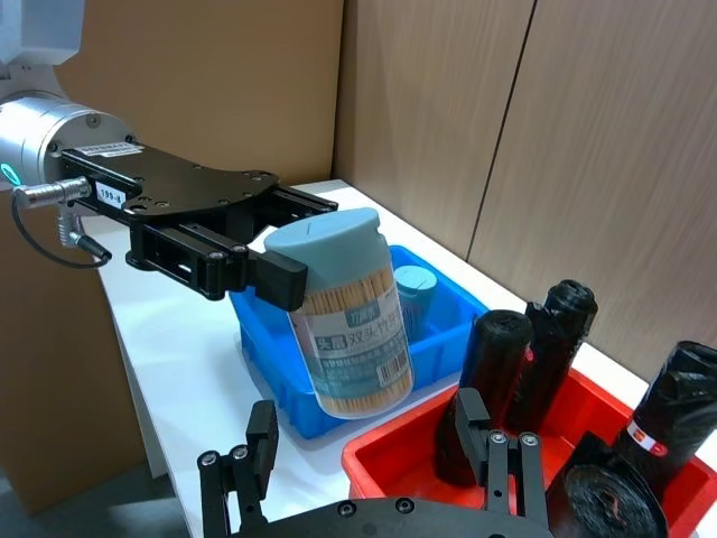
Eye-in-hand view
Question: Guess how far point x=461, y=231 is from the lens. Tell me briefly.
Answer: 708 mm or so.

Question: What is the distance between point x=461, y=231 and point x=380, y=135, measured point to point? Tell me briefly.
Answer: Straight line: 247 mm.

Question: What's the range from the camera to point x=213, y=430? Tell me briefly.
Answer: Depth: 403 mm.

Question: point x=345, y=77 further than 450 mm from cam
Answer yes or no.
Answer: Yes

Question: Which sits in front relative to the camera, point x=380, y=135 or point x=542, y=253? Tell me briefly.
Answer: point x=542, y=253

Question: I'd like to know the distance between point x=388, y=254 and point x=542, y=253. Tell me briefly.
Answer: 479 mm or so.

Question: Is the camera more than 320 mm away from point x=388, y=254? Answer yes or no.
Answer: No

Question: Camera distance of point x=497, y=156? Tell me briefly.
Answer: About 617 mm from the camera.

